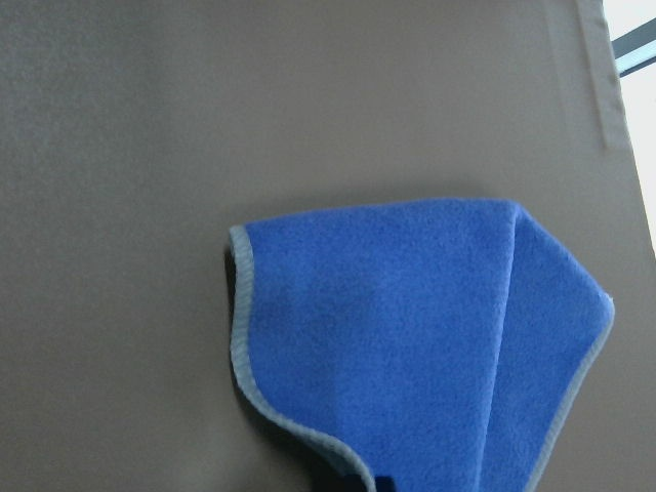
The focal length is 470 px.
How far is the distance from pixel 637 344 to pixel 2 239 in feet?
1.08

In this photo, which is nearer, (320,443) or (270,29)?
(320,443)

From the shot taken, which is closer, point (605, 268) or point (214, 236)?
point (214, 236)

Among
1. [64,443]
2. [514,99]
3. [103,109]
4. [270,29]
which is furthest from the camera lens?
[514,99]

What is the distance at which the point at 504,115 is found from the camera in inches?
10.47

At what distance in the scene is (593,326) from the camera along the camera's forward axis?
253mm

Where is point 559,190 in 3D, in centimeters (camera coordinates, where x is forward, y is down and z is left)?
(27.7, -3.2, -13.4)

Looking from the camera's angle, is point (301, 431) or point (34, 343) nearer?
point (34, 343)

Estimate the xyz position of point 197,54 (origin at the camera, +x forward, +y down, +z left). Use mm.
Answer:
(187, -75, 52)

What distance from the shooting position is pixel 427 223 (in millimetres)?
192

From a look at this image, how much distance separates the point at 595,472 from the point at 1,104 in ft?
1.04

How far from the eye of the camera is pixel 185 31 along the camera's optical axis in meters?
0.19

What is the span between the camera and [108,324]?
159 millimetres

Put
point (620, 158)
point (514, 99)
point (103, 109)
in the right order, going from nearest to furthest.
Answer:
point (103, 109), point (514, 99), point (620, 158)

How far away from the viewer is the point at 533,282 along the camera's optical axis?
0.780 ft

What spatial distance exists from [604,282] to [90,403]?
27.5 cm

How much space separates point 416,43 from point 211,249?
5.98 inches

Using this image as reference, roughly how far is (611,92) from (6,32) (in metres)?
0.34

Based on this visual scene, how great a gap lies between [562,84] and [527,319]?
0.15 m

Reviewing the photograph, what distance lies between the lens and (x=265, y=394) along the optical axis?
0.574 ft

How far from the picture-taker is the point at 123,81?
6.79 inches

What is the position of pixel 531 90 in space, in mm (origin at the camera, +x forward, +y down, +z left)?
(279, -91, -119)

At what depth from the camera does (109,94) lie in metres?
0.17
